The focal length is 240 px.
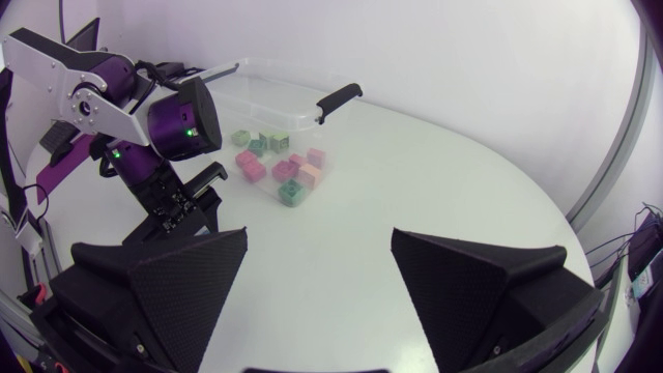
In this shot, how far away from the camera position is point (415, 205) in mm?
402

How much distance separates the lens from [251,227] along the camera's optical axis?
345 mm

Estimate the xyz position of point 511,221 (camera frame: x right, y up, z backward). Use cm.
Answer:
(40.2, -9.9, -37.5)

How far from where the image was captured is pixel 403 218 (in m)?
0.378

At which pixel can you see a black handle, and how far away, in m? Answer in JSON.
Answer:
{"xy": [339, 101], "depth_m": 0.288}

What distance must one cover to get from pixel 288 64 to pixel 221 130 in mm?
180

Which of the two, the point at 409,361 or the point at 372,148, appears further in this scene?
the point at 372,148

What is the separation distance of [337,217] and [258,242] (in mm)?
130

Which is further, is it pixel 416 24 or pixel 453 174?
pixel 416 24

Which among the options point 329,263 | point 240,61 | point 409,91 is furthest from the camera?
point 409,91

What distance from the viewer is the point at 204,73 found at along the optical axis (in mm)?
382

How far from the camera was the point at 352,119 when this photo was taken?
24.72 inches

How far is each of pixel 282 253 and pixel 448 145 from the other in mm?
508

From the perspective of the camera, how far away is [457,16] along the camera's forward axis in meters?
0.447

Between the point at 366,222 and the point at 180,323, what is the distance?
340 mm

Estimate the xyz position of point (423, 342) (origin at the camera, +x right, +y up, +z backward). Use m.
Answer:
(0.127, -0.211, -0.221)

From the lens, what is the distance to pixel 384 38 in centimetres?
58.6

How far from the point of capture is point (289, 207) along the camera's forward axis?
0.381 metres
